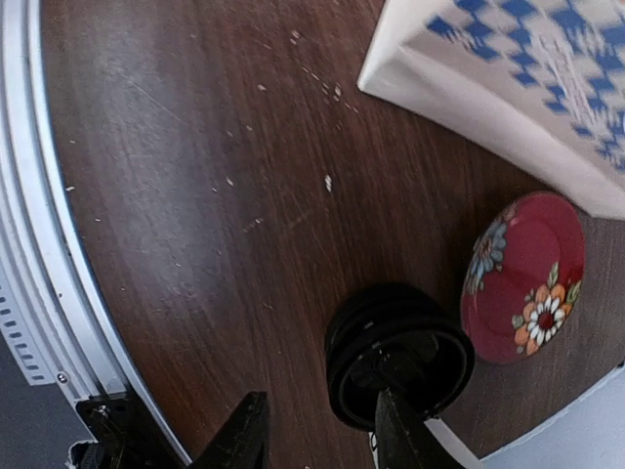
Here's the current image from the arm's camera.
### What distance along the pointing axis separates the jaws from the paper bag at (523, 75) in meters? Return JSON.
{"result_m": 0.066}

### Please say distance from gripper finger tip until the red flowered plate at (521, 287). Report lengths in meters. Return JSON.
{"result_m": 0.242}

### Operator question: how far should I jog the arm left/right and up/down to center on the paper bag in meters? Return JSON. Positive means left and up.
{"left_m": -0.086, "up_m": 0.103}

